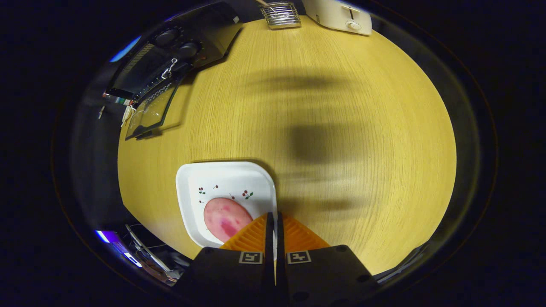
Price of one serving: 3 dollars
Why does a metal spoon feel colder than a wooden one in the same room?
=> Metal conducts heat away from your hand faster than wood does.
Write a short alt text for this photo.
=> A fisheye view of a gripper with orange fingers at a white plate holding a pink item on a wooden table.
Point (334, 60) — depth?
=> Its depth is about 6.1 inches.
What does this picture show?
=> It shows a wide-angle view over a light wooden table, with a gripper in front, a pink rounded item on a white plate, and a few objects along the table's far edge.
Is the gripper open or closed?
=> Closed or nearly closed
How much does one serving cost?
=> 3 dollars
